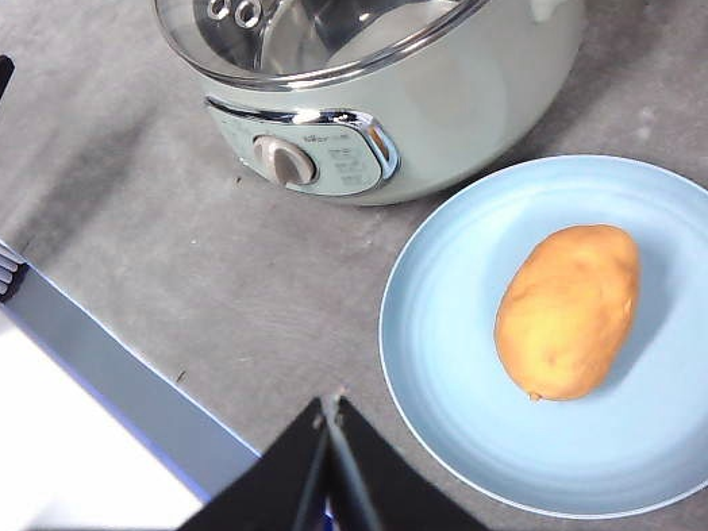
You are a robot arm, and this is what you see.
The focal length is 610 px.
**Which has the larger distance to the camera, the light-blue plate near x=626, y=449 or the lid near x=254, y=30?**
the lid

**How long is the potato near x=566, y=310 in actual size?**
3.6 inches

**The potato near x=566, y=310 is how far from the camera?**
11.3 inches

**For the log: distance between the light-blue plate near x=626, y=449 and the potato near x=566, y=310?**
3.2 inches

